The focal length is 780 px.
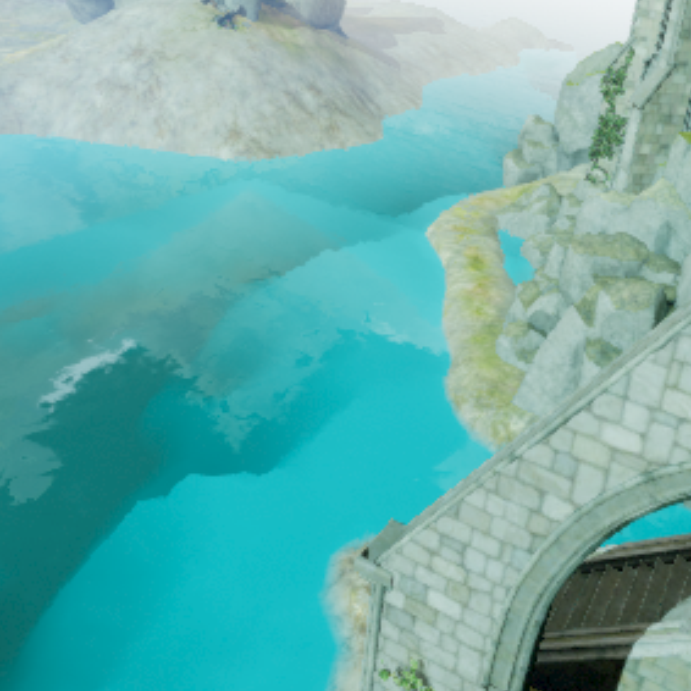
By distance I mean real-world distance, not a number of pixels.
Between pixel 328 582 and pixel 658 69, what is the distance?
2139 centimetres

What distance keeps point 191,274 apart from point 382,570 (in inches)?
1284

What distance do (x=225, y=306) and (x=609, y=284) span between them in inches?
826

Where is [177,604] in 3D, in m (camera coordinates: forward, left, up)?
(20.16, 3.66, -5.83)

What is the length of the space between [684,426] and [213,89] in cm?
4540

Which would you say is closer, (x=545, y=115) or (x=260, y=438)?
(x=260, y=438)

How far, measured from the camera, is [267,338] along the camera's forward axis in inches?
1363

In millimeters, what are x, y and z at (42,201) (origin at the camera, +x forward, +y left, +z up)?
(44722, 15709, 8022)

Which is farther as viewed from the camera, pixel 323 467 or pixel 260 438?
pixel 260 438

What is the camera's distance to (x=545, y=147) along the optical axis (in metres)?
44.5

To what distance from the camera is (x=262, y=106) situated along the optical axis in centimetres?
4874

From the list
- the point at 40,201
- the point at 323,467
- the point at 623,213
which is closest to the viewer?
the point at 323,467

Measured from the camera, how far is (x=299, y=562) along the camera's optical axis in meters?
20.6

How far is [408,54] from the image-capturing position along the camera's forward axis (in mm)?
74006

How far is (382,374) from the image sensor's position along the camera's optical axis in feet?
94.1

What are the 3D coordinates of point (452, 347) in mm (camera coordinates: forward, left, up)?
(28913, -4097, -3)

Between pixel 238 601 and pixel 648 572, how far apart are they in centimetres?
941

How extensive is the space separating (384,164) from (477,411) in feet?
98.9

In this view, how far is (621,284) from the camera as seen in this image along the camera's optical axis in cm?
2346

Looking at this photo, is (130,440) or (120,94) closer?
(130,440)

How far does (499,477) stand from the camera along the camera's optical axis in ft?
29.6

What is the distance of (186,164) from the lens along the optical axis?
1835 inches

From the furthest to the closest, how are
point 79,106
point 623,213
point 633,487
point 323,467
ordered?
1. point 79,106
2. point 623,213
3. point 323,467
4. point 633,487
